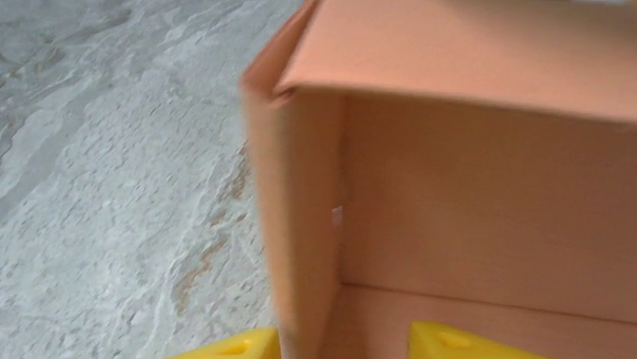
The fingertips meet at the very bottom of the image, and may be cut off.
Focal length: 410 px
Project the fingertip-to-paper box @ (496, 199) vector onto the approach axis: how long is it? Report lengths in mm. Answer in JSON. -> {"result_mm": 26}
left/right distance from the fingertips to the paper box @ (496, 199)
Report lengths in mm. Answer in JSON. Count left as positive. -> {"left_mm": -40}
